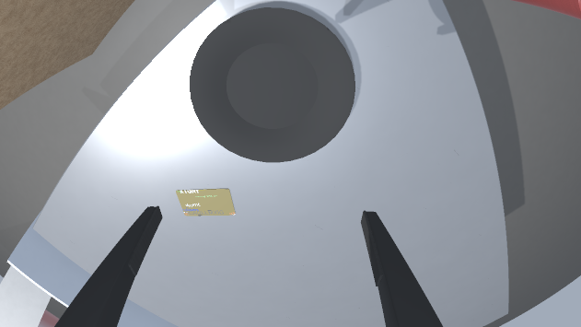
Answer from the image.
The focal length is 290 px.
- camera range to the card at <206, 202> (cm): 42.3
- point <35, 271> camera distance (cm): 47.0
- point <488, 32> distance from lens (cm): 89.2
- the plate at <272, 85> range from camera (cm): 31.7
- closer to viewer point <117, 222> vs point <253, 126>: point <253, 126>
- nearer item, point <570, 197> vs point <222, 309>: point <222, 309>
